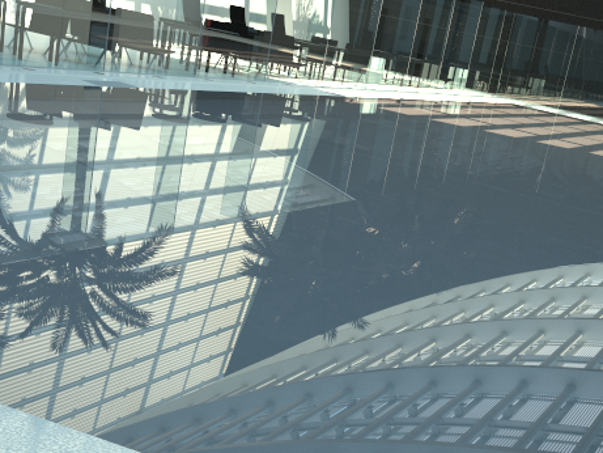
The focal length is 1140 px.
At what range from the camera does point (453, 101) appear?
1253 inches

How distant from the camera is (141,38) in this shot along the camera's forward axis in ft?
62.8

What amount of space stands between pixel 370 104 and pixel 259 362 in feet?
62.9

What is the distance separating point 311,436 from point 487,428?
918mm

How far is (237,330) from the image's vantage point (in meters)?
5.70

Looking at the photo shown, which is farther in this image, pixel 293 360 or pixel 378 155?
pixel 378 155

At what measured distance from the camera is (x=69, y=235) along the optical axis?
23.3 feet

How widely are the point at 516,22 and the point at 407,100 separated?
1303 cm

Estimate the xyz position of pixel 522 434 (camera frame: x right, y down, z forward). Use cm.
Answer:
(97, 89, 491)

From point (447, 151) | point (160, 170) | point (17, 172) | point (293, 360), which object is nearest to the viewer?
point (293, 360)

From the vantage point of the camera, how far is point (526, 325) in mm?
7038

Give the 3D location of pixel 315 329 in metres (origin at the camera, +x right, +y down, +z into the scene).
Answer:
(0.07, 0.53, 6.01)

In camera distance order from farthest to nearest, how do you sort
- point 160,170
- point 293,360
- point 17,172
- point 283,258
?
point 160,170 → point 17,172 → point 283,258 → point 293,360

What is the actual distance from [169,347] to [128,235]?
2306mm

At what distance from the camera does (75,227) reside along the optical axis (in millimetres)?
7339

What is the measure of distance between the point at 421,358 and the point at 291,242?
251 centimetres

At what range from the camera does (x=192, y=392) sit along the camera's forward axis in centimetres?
466

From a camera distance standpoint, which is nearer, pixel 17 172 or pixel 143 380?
pixel 143 380

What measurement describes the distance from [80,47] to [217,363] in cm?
1324

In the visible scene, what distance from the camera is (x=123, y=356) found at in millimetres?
4957

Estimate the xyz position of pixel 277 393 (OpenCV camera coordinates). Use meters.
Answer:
(-0.10, 0.70, 4.85)

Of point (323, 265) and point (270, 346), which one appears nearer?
point (270, 346)

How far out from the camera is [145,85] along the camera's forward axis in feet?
58.6
